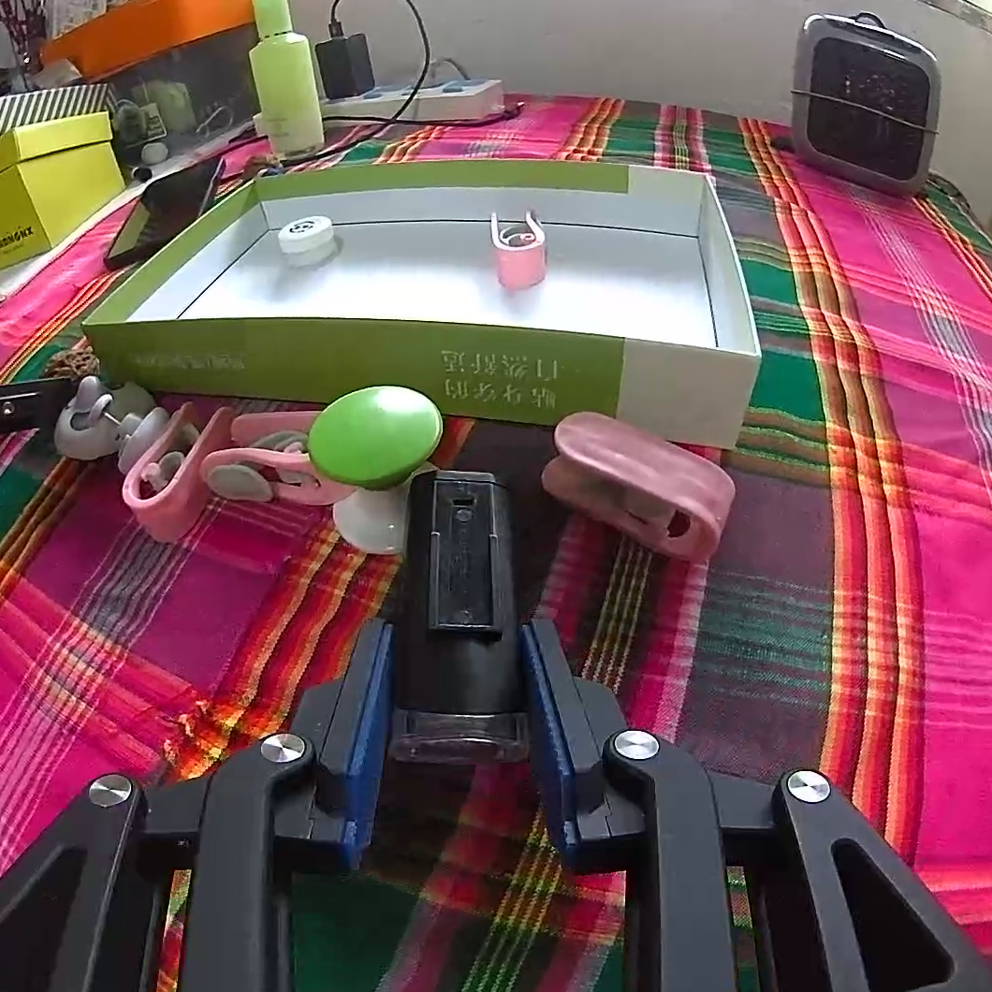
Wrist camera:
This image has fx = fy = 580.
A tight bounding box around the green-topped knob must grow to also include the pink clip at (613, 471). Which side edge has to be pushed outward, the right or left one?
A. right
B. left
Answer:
A. right
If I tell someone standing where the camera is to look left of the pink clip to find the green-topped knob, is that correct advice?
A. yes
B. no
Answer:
A. yes
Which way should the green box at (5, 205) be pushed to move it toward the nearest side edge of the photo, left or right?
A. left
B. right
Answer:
A. left
